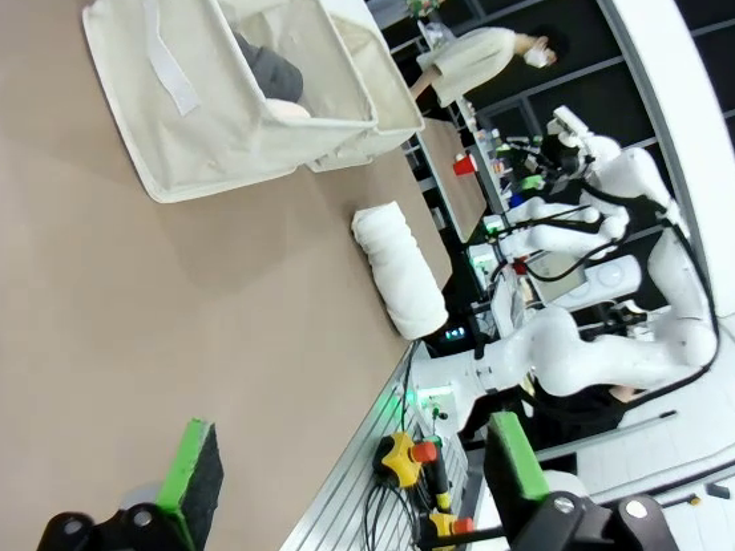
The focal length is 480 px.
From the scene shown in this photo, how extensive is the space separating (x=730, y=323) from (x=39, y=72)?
4953 mm

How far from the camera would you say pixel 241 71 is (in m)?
0.320

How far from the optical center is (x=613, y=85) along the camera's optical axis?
3.695 m

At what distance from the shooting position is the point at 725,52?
9.912 feet

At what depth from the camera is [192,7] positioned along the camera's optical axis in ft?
1.043

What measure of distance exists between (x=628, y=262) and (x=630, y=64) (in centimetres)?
177.8

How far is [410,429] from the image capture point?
981 millimetres

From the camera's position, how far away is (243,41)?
0.464 metres

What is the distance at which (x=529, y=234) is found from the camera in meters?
1.988

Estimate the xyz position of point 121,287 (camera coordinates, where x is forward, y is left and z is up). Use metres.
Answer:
(0.322, 0.180, -0.008)

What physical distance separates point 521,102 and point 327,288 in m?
4.030

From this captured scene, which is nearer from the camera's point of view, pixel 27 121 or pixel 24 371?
pixel 24 371

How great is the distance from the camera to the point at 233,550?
0.320 m

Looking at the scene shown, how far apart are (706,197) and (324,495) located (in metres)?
4.338

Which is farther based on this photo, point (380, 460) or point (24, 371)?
point (380, 460)

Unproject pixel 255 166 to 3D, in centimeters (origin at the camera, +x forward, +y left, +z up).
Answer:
(43.7, 10.4, 10.3)

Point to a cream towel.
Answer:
[287,106]

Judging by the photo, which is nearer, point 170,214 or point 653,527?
point 653,527
